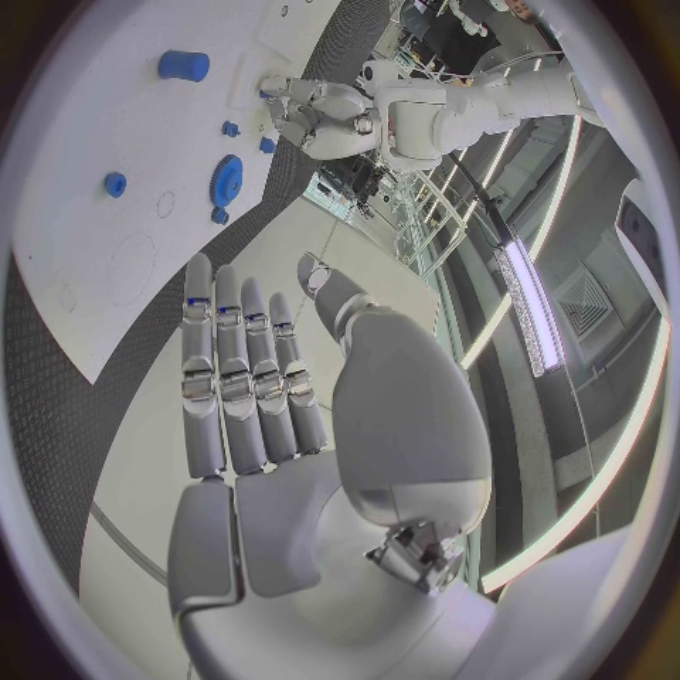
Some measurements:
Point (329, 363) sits 134.2 cm from the camera.
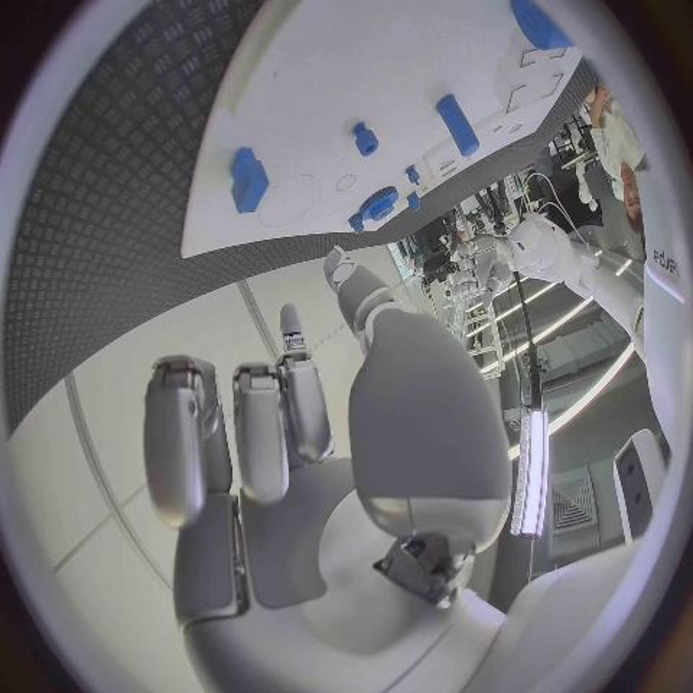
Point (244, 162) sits 8.4 cm from the camera.
